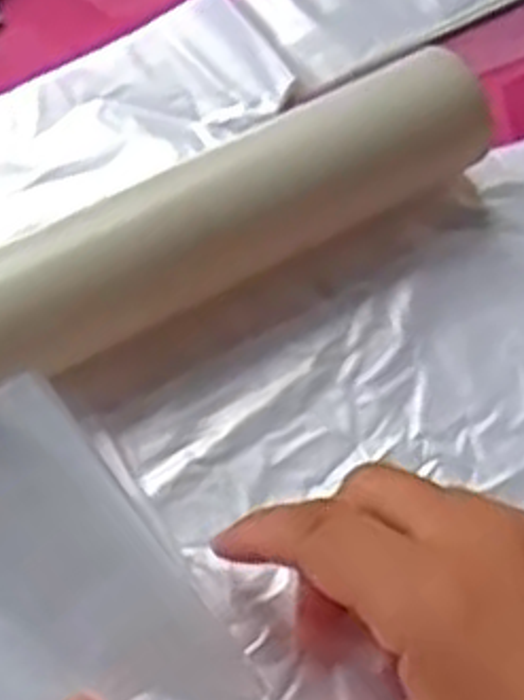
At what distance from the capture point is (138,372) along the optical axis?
372mm

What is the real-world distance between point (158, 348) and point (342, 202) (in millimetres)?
67

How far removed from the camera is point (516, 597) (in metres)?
0.280

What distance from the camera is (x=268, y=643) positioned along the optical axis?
1.123 ft

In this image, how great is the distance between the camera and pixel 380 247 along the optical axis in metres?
0.400

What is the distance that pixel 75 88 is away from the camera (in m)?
0.421

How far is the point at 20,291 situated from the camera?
0.347 meters

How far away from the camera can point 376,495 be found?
0.316 meters

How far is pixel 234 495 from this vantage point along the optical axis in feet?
1.178

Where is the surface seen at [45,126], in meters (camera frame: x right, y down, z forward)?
(-0.070, -0.072, 0.413)

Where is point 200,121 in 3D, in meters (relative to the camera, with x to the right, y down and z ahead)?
(-0.020, -0.073, 0.417)

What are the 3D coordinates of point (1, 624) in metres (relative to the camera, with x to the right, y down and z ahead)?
(-0.067, 0.071, 0.329)

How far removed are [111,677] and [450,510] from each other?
97mm

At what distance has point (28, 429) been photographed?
1.110 feet

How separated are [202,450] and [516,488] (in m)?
0.088
